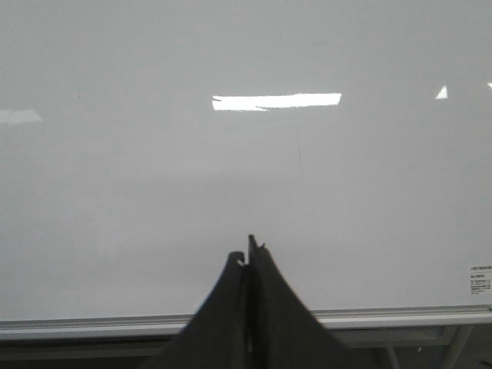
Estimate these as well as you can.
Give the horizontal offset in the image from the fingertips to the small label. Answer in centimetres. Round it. right by 22 cm
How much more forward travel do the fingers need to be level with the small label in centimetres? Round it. 21 cm
